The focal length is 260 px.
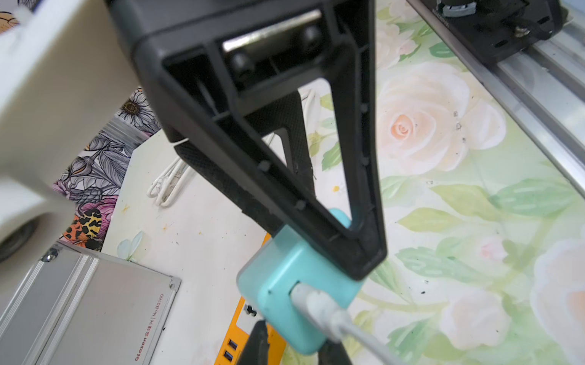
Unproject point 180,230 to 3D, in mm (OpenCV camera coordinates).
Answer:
(-186, 75, 430)

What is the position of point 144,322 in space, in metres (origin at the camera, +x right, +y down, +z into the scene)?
(-0.188, 0.168, 0.325)

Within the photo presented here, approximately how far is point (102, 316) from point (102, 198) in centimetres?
45.2

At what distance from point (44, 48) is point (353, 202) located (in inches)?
3.64

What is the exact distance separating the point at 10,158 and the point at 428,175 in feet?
0.879

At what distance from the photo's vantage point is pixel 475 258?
19.3 centimetres

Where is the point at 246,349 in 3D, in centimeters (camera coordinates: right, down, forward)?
(-1.4, 4.7, 7.7)

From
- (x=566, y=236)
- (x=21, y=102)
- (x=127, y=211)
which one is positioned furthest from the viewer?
(x=127, y=211)

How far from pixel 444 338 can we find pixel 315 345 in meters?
0.158

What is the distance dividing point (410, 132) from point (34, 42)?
0.932ft

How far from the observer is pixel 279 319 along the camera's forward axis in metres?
0.076

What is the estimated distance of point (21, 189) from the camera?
0.071 metres

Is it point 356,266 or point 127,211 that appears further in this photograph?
point 127,211

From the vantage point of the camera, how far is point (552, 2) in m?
0.196

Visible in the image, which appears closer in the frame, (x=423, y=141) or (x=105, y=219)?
(x=423, y=141)

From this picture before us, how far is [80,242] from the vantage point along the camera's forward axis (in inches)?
22.31

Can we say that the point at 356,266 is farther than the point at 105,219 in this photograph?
No

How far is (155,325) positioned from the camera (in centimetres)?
33.5

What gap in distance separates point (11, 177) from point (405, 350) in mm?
235

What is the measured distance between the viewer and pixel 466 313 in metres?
0.181

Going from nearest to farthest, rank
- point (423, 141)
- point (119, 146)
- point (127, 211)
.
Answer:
1. point (423, 141)
2. point (127, 211)
3. point (119, 146)

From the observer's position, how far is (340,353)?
74 millimetres

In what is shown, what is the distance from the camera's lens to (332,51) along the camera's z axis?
7.3 cm
